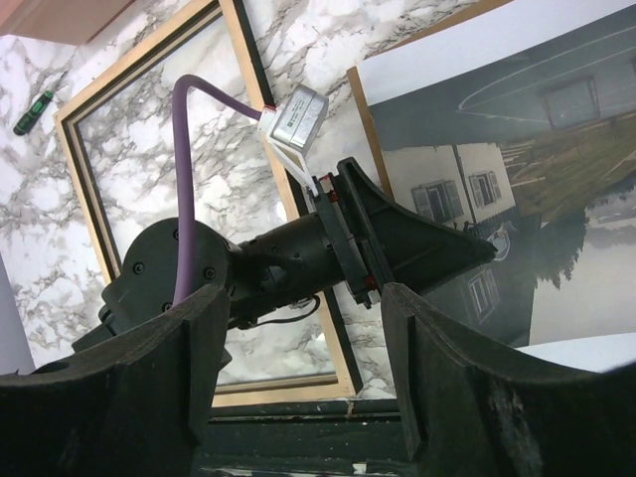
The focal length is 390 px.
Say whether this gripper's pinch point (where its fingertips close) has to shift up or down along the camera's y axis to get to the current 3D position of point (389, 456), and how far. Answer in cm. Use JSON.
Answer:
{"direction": "down", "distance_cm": 20.4}

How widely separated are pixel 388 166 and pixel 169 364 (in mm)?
293

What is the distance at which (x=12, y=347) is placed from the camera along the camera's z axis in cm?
73.0

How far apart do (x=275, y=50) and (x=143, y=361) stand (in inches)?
14.85

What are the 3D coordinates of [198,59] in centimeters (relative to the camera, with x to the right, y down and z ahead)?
(-13.7, -20.3, 43.4)

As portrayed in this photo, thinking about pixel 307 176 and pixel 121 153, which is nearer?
pixel 307 176

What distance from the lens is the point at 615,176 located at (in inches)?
10.89

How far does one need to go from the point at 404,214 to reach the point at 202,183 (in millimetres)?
287

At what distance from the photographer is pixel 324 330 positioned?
0.39 m

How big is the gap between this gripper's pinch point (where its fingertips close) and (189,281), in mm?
73

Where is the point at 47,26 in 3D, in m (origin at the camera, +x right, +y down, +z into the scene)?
(-0.318, -0.249, 0.449)

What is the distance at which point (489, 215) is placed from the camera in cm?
31.8

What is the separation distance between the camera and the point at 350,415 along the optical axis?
41.9 cm

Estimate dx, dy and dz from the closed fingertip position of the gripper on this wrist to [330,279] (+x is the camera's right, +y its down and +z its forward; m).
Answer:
(0.013, 0.007, 0.117)

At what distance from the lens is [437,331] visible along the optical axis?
0.09 meters

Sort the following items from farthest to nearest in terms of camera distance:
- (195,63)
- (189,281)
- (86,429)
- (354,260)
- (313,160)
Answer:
1. (195,63)
2. (313,160)
3. (354,260)
4. (189,281)
5. (86,429)

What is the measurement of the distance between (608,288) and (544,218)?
6.9cm

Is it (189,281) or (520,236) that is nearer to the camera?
(189,281)

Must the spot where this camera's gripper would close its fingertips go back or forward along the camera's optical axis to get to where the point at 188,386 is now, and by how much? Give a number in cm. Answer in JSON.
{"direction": "back", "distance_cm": 4.5}

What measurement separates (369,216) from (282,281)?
2.80 inches

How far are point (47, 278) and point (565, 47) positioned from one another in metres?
0.76

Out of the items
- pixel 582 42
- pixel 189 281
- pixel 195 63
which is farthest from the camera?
pixel 195 63

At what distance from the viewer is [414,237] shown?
0.26 m

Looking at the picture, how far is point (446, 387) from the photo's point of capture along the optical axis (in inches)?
3.05

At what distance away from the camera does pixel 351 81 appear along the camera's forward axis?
14.06 inches

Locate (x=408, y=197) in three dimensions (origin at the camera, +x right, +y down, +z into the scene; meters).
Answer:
(0.078, -0.038, 0.346)

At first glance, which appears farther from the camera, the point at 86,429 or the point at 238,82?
the point at 238,82
